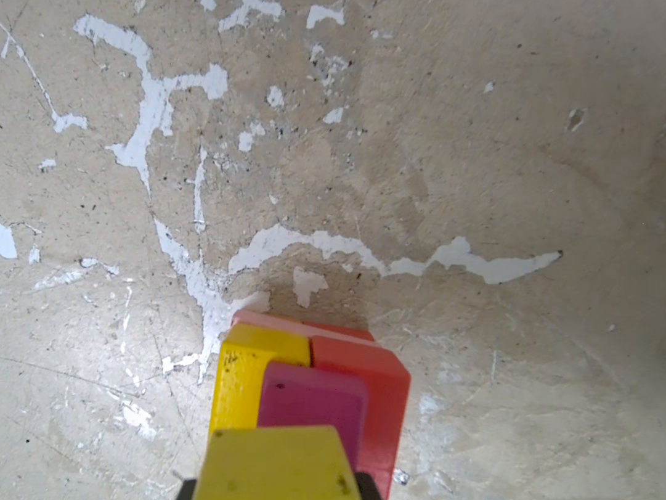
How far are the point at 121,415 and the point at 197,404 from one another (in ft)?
0.120

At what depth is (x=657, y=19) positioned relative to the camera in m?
0.198

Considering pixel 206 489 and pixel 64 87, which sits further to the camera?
pixel 64 87

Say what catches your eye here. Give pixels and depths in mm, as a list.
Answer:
- tower [314, 400]: 114 mm

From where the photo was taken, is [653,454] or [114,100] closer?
[114,100]

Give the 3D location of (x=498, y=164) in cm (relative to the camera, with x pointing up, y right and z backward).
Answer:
(3.3, 6.8, -19.3)

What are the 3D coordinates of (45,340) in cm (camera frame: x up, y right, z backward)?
(-4.0, -13.4, -17.3)

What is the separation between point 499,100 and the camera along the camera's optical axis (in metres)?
0.192

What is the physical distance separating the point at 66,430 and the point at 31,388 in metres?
0.025

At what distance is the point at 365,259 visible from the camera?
0.617 feet

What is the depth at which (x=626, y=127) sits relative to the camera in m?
0.198

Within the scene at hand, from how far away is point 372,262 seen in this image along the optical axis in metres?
0.188

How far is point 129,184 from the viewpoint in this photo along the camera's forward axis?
17.6cm

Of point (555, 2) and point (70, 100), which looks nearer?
point (70, 100)

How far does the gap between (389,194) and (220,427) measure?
0.114m

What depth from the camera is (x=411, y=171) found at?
18.9 cm

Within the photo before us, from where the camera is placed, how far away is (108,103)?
0.174 meters

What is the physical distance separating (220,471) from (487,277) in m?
0.150
